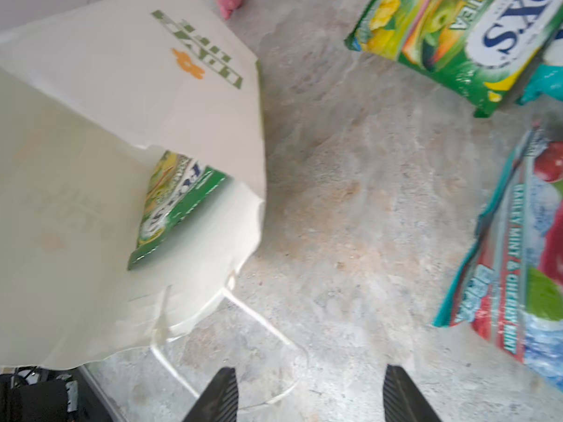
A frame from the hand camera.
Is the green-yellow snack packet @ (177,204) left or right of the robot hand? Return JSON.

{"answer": "left"}

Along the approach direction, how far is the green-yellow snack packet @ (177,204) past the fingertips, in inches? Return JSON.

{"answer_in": 7.2}

